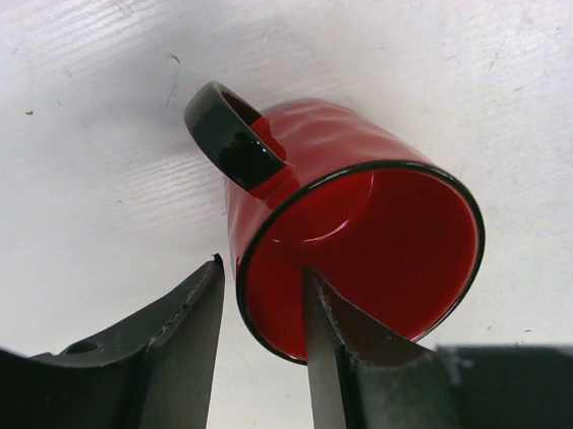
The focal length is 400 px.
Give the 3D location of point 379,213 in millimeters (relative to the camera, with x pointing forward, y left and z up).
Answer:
(211, -48, 0)

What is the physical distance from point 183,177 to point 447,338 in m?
0.23

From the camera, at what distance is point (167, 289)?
22.6cm

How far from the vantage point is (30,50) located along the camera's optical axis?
15.6 cm

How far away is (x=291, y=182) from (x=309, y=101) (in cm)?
8.4

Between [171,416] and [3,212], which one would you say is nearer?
[171,416]

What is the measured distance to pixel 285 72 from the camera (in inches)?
7.16

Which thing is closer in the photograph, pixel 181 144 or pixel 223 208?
pixel 181 144

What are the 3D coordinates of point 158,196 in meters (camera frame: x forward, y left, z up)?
(0.198, 0.064, 0.009)

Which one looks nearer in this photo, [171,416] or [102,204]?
[171,416]

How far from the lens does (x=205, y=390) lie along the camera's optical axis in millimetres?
115

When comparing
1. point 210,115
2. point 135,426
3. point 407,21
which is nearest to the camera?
point 135,426

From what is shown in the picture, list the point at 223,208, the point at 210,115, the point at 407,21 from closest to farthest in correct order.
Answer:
1. the point at 210,115
2. the point at 407,21
3. the point at 223,208

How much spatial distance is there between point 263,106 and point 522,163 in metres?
0.16

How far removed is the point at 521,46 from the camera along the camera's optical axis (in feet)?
0.66

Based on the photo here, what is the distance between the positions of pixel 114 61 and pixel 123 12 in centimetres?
1.9

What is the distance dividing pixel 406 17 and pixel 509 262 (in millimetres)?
181

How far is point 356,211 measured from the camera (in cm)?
22.1

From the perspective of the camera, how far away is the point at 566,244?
0.908 ft

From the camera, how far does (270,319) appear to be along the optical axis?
0.496 ft

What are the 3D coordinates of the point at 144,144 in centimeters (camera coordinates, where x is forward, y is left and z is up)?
(18.4, 6.6, 3.2)

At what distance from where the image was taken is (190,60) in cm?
17.1

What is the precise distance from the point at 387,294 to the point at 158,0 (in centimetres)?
15.6
